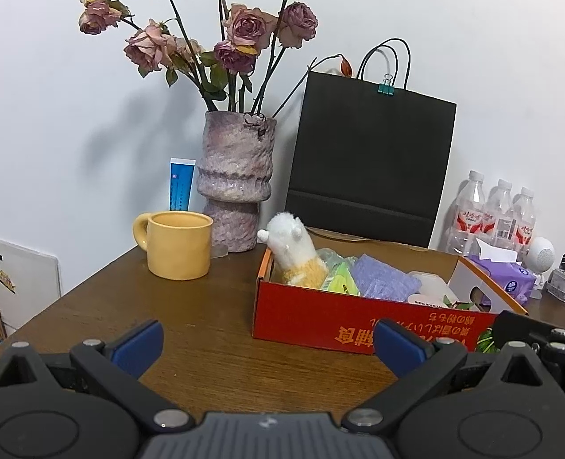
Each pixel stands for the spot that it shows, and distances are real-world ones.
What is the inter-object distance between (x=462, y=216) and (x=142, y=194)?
26.55 inches

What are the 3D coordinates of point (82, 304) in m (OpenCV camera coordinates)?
(-0.237, 0.088, 0.334)

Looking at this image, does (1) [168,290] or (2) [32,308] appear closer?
(1) [168,290]

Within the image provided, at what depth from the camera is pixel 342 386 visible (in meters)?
0.28

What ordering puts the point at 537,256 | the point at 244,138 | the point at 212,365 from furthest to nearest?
the point at 537,256, the point at 244,138, the point at 212,365

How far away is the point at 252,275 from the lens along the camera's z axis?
502mm

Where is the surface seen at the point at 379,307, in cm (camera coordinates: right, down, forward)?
(9.7, 7.8, 31.5)

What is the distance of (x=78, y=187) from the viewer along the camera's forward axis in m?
0.70

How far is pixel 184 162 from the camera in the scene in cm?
56.7

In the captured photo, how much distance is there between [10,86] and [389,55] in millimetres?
996

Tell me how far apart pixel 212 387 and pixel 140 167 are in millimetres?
559

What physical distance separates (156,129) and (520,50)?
845 mm

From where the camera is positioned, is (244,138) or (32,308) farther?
(32,308)

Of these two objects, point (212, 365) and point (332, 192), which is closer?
point (212, 365)

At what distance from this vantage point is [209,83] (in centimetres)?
50.2

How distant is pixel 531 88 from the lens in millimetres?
543

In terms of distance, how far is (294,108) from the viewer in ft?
2.02

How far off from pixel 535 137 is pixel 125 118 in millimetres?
929

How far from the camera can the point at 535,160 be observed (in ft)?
1.92

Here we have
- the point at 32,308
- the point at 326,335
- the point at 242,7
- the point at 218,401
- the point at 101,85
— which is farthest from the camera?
the point at 32,308

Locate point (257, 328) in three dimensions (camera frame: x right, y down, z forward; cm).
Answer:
(-2.5, 10.3, 33.4)

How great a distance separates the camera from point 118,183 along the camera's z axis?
68.8 cm

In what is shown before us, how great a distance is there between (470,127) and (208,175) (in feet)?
1.75
